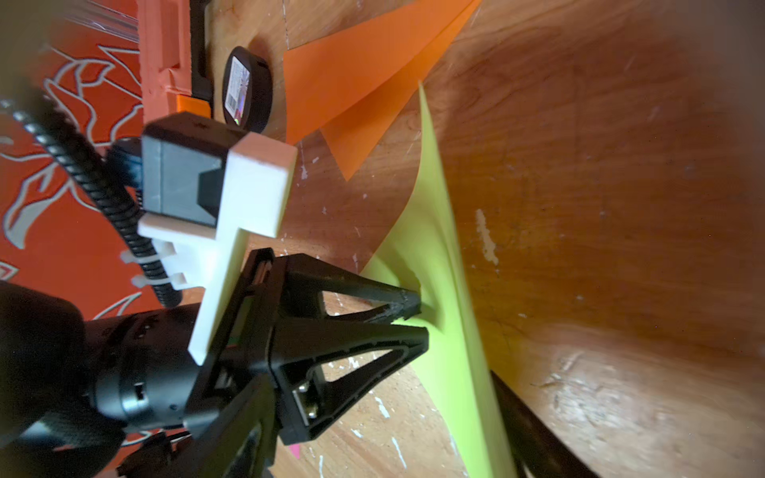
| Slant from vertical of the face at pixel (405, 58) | 90 degrees |
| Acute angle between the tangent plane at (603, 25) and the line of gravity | 90 degrees |
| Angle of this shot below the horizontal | 48 degrees |
